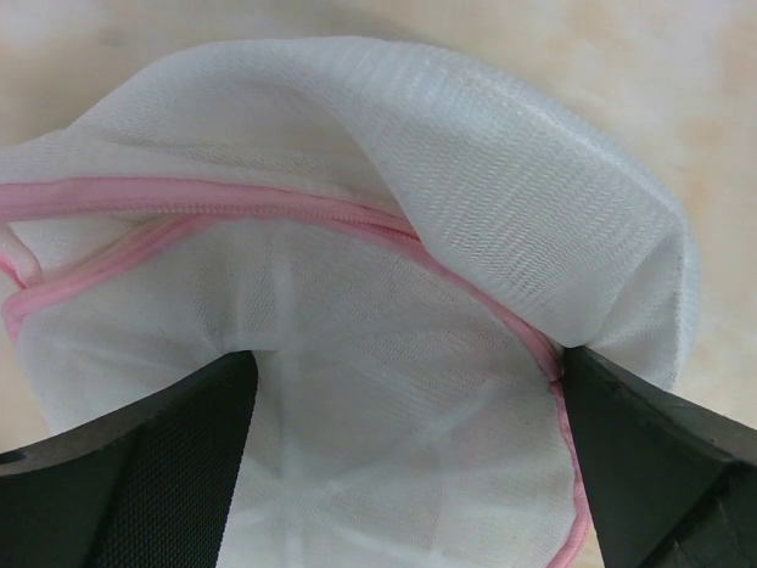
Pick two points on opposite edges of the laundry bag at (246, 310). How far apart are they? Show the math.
Real size ≈ 18.9 cm
Edges: (1, 310), (696, 310)
Size in pixels = 696 - 1 = 695 px
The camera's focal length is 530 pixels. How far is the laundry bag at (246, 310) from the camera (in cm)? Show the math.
Depth = focal length · real size / size in pixels = 530 · 18.9 / 695 = 14.4 cm
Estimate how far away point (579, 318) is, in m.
0.137
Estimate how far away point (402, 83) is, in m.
0.115
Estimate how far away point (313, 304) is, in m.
0.141
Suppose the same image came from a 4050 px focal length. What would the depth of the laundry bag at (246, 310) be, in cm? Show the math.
Depth = focal length · real size / size in pixels = 4050 · 18.9 / 695 = 110.1 cm
